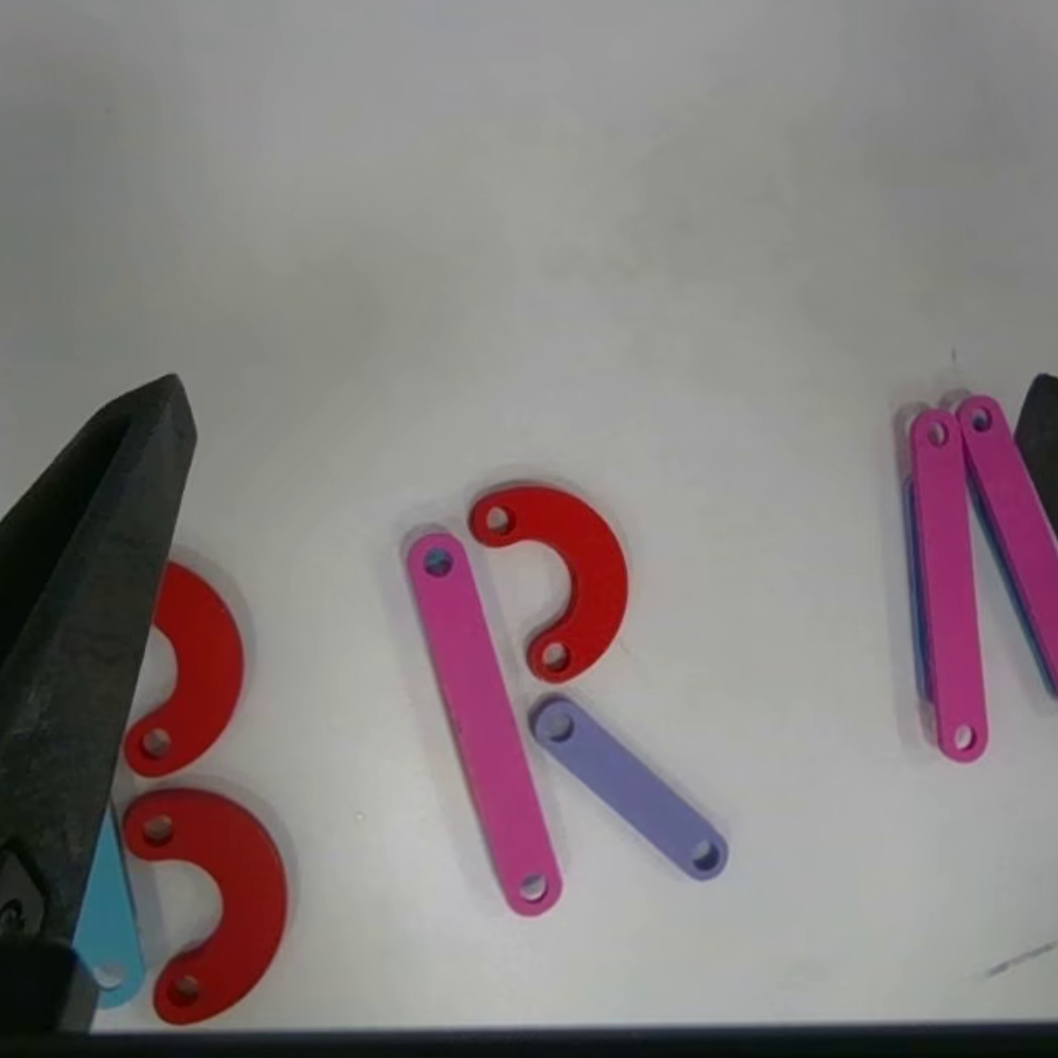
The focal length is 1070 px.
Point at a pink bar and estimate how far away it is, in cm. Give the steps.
Position in the image: (443, 581)
Opposite edges: (429, 535), (539, 912)
Apparent size = √((539 - 429)² + (912 - 535)²) = 393 px
Physical size ≈ 13.2 cm
Depth = focal length × physical size / apparent size = 1070 × 13.2 / 393 = 35.9 cm
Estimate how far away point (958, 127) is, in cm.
41.8
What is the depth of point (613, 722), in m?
0.373
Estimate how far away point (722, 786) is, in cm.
38.1
